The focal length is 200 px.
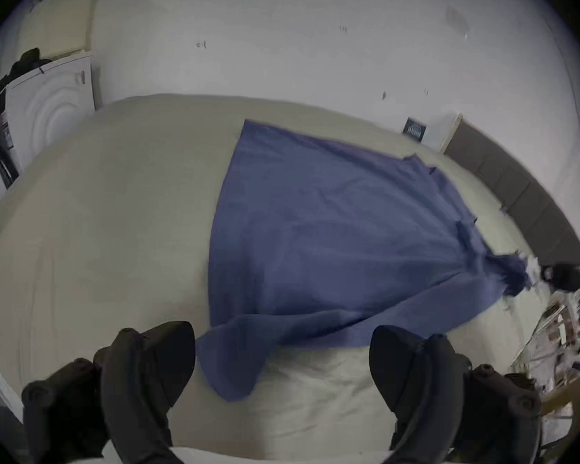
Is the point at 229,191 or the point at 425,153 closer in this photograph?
the point at 229,191

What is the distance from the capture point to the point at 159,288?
0.14 m

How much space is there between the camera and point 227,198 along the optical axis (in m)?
0.24

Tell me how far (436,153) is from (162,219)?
1.36 meters

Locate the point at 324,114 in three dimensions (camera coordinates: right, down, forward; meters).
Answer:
(0.153, -0.511, 0.761)

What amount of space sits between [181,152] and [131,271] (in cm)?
23.6

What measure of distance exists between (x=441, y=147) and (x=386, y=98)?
1.916ft

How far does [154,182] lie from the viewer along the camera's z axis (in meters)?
0.23

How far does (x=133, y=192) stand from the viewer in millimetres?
211

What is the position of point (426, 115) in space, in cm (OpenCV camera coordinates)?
(87.6, -75.1, 93.9)

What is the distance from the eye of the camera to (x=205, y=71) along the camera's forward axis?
0.70 m

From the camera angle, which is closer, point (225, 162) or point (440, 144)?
point (225, 162)

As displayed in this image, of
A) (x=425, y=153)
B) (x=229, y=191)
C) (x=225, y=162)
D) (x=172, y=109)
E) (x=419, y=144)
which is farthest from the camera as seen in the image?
(x=419, y=144)

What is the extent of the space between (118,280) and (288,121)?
0.57 meters

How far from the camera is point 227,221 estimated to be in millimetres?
214

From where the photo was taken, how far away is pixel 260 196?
0.835 ft

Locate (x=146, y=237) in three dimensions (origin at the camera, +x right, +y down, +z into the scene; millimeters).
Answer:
(-151, 5, 174)

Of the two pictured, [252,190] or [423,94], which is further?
[423,94]

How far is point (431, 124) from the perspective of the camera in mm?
979

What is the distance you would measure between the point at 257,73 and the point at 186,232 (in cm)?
95.2

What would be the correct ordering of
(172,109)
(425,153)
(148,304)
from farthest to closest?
(425,153) → (172,109) → (148,304)

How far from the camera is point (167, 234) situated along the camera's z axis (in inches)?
7.19

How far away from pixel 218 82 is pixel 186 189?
2.891 feet
